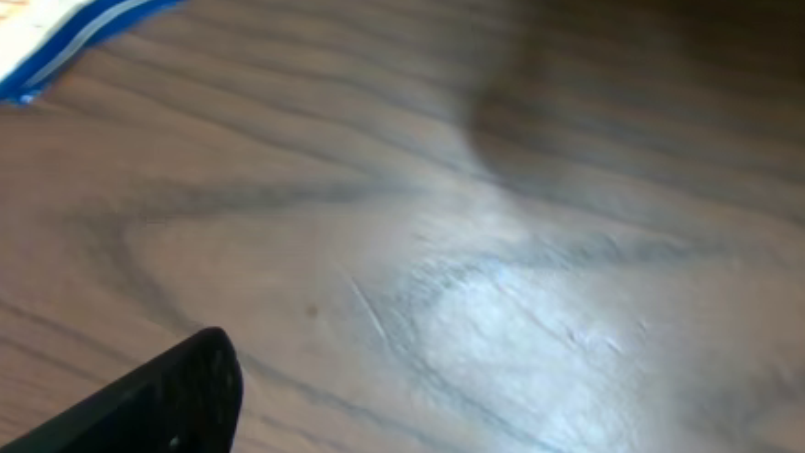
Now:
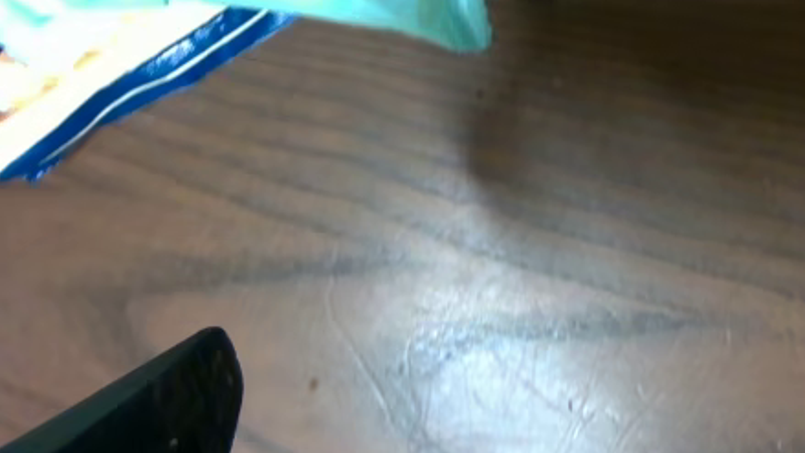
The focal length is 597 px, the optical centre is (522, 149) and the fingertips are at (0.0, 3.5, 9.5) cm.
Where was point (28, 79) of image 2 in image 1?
out of view
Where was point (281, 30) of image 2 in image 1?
out of view
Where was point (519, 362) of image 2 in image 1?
[519, 290]
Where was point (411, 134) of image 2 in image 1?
[405, 55]
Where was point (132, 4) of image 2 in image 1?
out of view
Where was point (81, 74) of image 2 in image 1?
out of view
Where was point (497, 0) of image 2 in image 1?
out of view
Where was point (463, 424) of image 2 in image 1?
[461, 352]
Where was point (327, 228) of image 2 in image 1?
[322, 154]
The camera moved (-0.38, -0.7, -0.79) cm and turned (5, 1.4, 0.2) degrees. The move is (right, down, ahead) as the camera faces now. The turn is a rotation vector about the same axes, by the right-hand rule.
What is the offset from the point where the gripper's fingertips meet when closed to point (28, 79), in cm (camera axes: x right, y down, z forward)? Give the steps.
Same point in image 1: out of view, so can't triangulate
Estimated depth ≈ 15.2 cm
Right of the camera ≈ -12.8 cm
Down from the camera ≈ -1.8 cm
From the fingertips = (right, down, depth) − fingertips = (-12.8, -1.8, 15.2) − (0.0, 3.5, 9.5) = (-12.8, -5.3, 5.7) cm
Between the fingers? no
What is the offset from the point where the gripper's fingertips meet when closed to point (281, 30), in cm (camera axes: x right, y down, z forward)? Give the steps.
Same point in image 1: out of view, so can't triangulate
Estimated depth ≈ 16.7 cm
Right of the camera = (x − centre x) × depth / focal length = (281 − 522) × 16.7 / 597 = -6.7 cm
Down from the camera = (y − centre y) × depth / focal length = (30 − 149) × 16.7 / 597 = -3.3 cm
From the fingertips = (right, down, depth) − fingertips = (-6.7, -3.3, 16.7) − (0.0, 3.5, 9.5) = (-6.7, -6.8, 7.2) cm
Between the fingers? no
